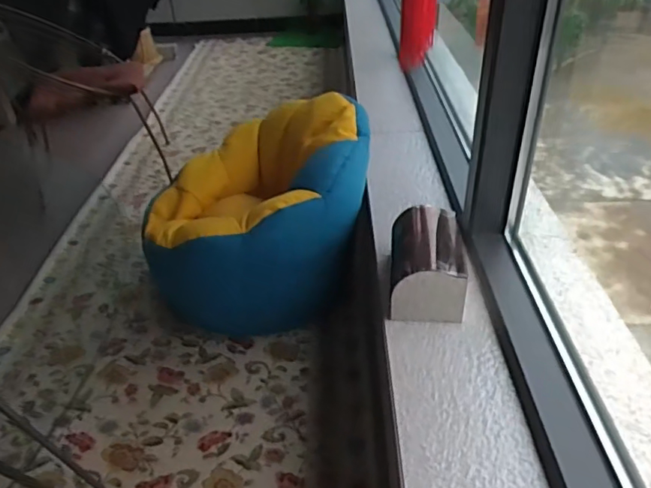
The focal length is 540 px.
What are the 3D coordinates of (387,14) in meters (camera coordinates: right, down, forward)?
(0.316, -1.165, 2.739)

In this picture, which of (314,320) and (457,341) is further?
(314,320)

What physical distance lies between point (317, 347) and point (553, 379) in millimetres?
705

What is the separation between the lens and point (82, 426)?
3.973 feet

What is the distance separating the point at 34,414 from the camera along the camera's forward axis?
131.2 cm

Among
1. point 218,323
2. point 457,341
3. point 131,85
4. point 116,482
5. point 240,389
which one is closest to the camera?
point 457,341

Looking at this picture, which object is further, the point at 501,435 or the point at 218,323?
the point at 218,323

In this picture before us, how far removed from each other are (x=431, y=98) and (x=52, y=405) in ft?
4.610

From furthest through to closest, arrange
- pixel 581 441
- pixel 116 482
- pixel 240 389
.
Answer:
pixel 240 389
pixel 116 482
pixel 581 441

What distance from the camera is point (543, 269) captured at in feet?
4.526

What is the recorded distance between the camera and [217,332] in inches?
56.43

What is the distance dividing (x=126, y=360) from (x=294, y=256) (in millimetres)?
512

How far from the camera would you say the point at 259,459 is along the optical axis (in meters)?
1.127

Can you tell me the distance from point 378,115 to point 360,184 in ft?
1.776

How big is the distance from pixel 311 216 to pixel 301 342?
0.371m

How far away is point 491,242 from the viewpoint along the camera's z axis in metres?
1.080

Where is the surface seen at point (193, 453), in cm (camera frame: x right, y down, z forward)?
(-28.3, 44.8, 115.0)

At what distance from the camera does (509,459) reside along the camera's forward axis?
746 mm

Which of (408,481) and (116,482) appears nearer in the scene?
(408,481)

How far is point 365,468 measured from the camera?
42.92 inches

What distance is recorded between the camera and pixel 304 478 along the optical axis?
3.572 feet

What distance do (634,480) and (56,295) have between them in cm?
146.4

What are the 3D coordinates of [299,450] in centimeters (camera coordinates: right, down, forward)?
(-5.6, 43.7, 114.2)
